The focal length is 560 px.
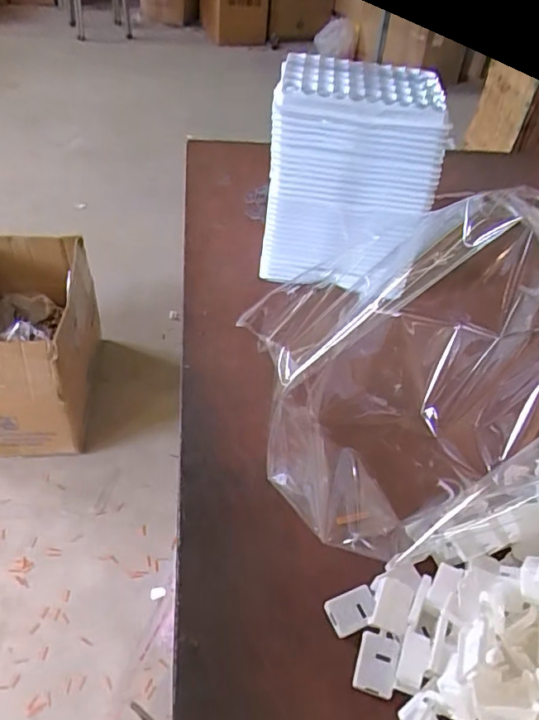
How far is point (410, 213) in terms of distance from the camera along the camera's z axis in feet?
1.48

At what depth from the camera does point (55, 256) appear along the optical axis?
1236 millimetres

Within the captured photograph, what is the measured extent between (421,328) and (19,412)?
2.905 feet

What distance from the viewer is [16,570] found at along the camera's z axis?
1.02 m

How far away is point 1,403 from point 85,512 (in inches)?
10.60

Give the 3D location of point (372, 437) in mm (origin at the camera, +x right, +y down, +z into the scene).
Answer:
(74, 55, 398)

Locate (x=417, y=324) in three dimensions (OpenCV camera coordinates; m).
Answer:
(0.116, -0.028, 0.434)

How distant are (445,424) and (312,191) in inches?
8.25

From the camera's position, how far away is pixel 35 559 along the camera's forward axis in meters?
1.03

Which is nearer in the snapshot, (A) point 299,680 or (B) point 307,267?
(A) point 299,680

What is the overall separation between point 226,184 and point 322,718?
51.3 centimetres

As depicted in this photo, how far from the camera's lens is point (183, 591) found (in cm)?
30.5

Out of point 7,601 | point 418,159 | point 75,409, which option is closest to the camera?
point 418,159

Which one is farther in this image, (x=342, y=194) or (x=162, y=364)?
(x=162, y=364)

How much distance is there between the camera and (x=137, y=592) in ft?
3.32

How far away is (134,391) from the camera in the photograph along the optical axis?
1379 millimetres

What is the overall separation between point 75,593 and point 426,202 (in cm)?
91.0

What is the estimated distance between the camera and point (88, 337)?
1.23m

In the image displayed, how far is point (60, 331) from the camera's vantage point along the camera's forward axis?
1156mm

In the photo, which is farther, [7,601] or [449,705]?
[7,601]

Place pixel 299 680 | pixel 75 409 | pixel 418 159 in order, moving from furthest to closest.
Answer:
pixel 75 409 → pixel 418 159 → pixel 299 680

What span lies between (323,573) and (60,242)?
3.605 feet

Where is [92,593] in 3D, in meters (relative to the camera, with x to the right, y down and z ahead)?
(-0.319, 0.420, 1.002)
